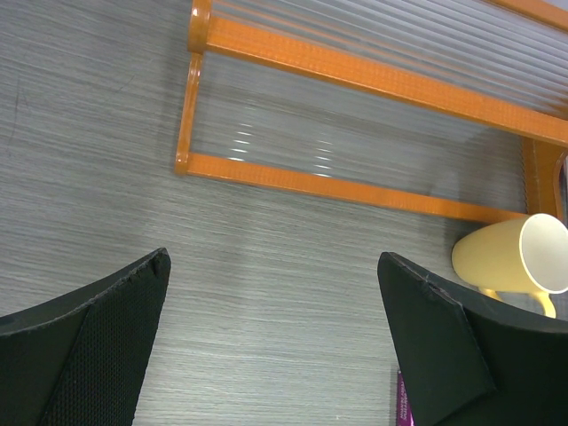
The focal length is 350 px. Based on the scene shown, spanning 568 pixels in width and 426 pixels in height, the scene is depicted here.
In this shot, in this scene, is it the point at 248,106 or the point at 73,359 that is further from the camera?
the point at 248,106

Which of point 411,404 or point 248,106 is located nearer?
point 411,404

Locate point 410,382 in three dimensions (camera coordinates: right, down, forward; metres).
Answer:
(0.041, 0.055, 0.114)

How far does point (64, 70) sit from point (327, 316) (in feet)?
1.17

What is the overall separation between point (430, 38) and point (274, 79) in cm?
25.0

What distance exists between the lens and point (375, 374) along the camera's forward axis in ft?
1.21

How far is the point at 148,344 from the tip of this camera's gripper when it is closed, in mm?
59

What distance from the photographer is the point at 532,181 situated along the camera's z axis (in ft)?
1.60

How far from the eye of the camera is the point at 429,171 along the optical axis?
0.44m

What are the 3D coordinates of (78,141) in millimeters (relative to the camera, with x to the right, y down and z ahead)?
(-192, -68, 322)

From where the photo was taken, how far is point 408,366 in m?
0.12

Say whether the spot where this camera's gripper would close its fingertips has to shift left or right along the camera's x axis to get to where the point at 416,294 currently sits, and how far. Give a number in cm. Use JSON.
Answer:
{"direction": "right", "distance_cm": 4.5}

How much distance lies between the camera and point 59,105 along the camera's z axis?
0.32 meters

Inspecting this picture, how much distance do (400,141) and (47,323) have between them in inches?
16.94

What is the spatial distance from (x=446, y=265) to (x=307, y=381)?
0.22 m

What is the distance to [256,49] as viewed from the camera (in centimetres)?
21.9

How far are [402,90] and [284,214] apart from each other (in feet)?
0.57

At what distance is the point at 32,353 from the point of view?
0.211ft

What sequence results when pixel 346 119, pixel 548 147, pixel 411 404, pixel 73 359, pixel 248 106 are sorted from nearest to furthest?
1. pixel 73 359
2. pixel 411 404
3. pixel 248 106
4. pixel 346 119
5. pixel 548 147

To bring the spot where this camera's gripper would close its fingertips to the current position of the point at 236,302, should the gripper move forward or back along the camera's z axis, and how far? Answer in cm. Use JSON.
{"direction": "forward", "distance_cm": 19.0}

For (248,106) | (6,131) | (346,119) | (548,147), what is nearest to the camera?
(6,131)

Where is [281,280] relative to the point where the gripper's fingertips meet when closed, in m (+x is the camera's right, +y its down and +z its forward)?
(0.000, 0.049, 0.208)

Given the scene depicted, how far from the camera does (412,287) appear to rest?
11.2 cm

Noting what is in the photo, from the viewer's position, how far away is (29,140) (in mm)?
309

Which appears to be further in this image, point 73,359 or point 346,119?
point 346,119

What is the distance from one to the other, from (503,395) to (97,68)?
398 mm

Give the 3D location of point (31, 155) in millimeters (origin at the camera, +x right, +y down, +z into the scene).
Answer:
(-226, -53, 307)
